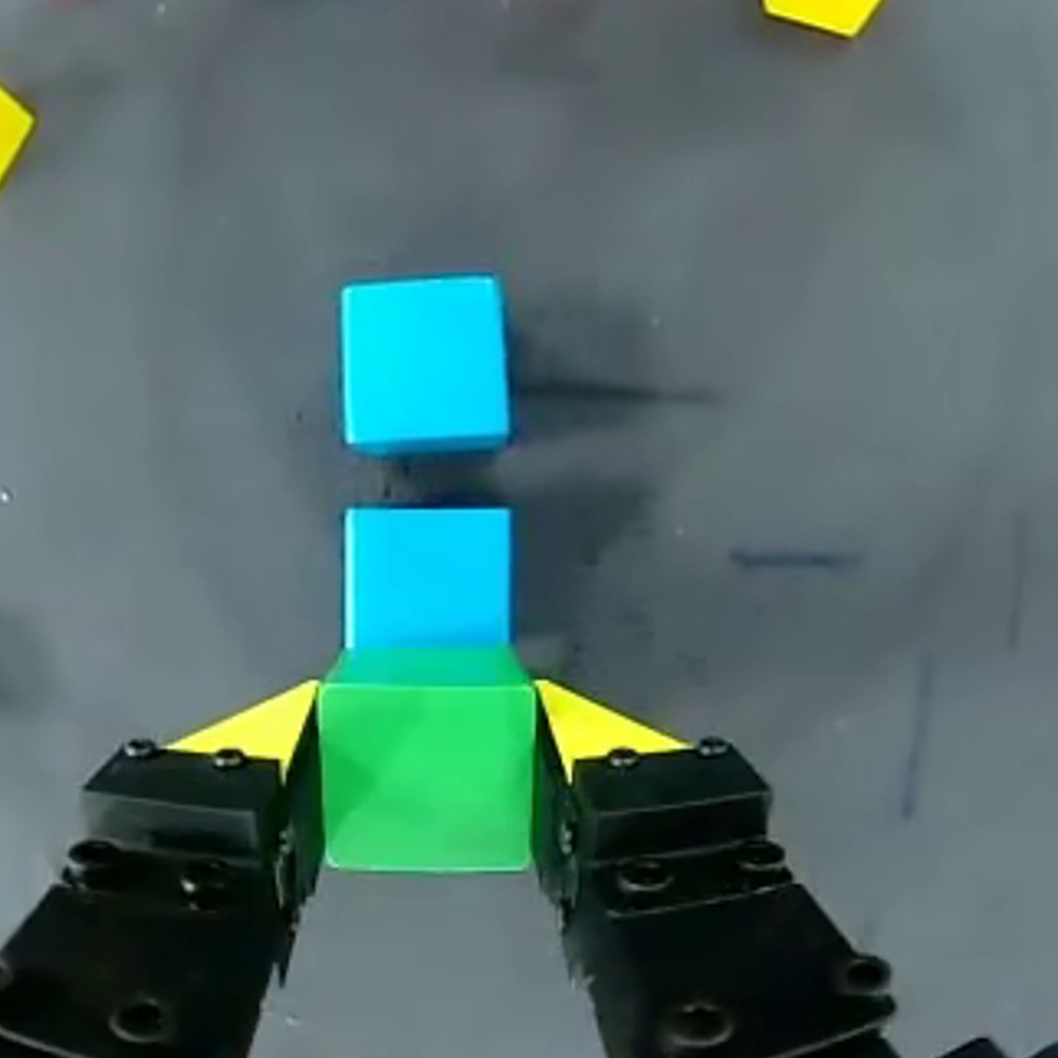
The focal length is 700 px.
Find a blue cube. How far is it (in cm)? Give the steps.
Position in the image: (425, 389)
Edge pixels: (418, 279), (428, 450)
Apparent span = √((428 - 418)² + (450 - 279)²) = 171 px
Real span ≈ 3.2 cm
Depth = focal length · real span / apparent span = 700 · 3.2 / 171 = 13.1 cm
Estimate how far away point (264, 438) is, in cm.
15.5
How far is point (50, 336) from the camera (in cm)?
16.2
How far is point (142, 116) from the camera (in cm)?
16.8
